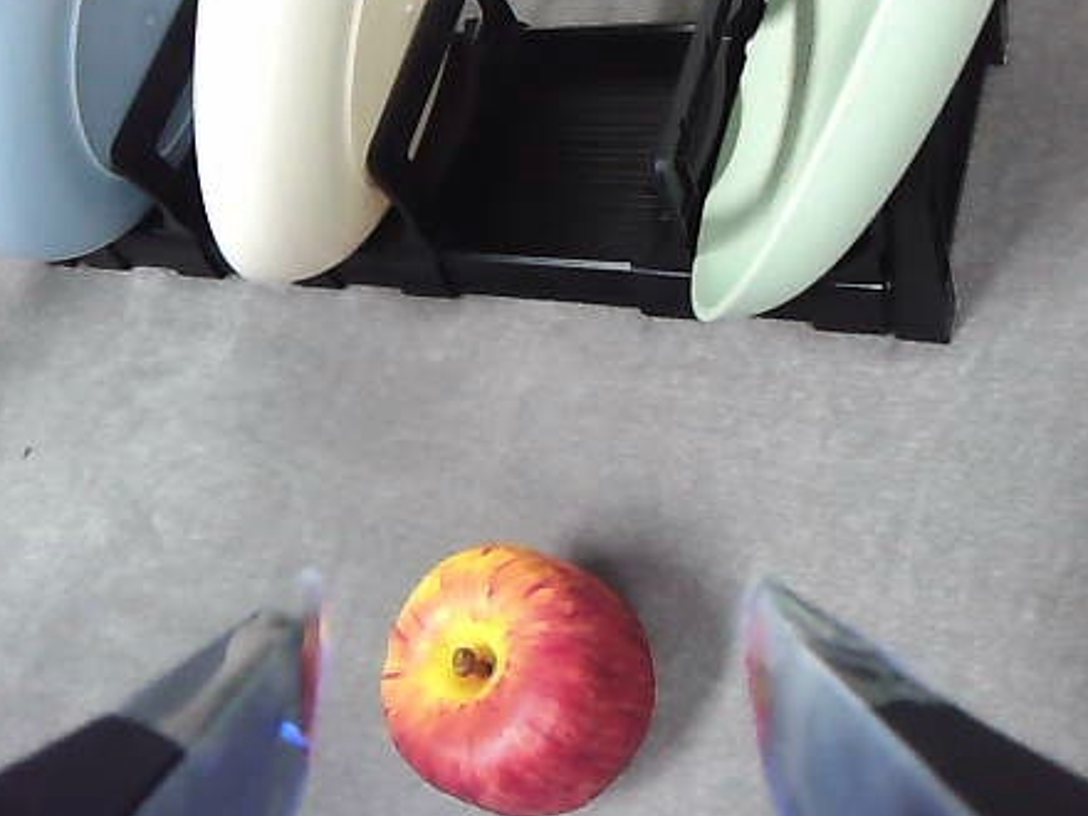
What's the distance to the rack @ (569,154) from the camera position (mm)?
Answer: It's roughly 423 mm from the lens.
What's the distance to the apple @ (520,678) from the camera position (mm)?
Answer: It's roughly 276 mm from the lens.
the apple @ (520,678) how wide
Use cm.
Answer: I'd estimate 7.3 cm.
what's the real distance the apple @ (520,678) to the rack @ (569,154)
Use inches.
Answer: It comes to 8.7 in.
